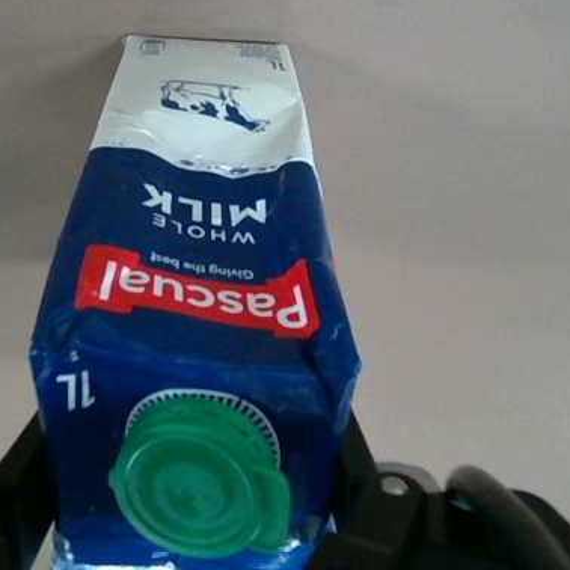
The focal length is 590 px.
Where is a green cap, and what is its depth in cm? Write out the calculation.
Position in the image: (201, 487)
Endpoints: (122, 445), (288, 516)
Apparent size = sqrt((288 - 122)^2 + (516 - 445)^2) = 181 px
Real size: about 3.5 cm
Depth = focal length * real size / apparent size = 590 * 3.5 / 181 = 11.4 cm
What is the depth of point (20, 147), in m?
0.288
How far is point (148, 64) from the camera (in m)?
0.233
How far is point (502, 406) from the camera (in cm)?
40.9
